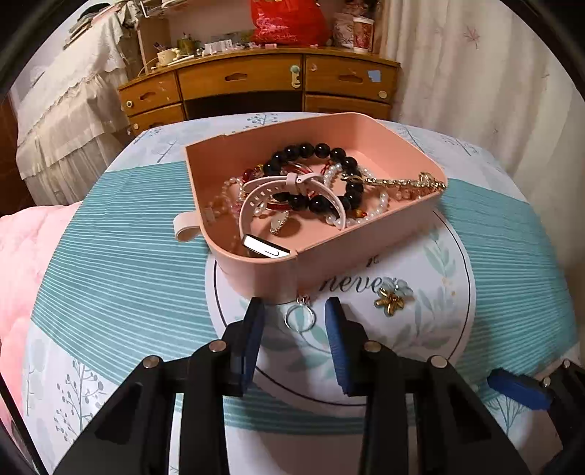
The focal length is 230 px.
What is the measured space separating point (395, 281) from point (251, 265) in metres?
0.098

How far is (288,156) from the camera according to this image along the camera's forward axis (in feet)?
0.615

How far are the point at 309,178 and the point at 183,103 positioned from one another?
3.055ft

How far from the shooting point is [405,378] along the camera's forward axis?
6.4cm

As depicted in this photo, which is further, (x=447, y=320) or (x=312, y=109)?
(x=312, y=109)

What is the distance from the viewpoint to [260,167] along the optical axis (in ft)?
0.629

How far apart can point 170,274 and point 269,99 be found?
82.0 centimetres

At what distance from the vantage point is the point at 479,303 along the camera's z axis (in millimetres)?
123

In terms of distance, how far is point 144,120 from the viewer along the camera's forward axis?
2.459ft

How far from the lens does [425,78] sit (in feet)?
1.390

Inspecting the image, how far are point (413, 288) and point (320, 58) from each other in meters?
0.802

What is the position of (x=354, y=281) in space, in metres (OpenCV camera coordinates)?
(0.040, 0.021, 0.139)

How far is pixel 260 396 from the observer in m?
0.100

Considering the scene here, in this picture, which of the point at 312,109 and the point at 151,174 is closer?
the point at 151,174

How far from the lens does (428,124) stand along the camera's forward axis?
451 millimetres

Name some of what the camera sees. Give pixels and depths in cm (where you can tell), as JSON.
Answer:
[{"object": "silver ring", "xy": [300, 317]}, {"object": "gold chain", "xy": [402, 184]}, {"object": "tablecloth", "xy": [121, 277], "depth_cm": 14.0}, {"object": "black bead bracelet", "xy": [322, 175]}, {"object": "pink tray", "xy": [369, 251], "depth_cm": 13.6}, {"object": "pale watch strap", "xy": [277, 190], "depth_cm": 14.7}]

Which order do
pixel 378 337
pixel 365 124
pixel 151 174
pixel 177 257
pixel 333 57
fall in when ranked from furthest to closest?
1. pixel 333 57
2. pixel 151 174
3. pixel 365 124
4. pixel 177 257
5. pixel 378 337

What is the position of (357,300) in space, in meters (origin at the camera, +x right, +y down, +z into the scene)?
(0.040, 0.032, 0.131)
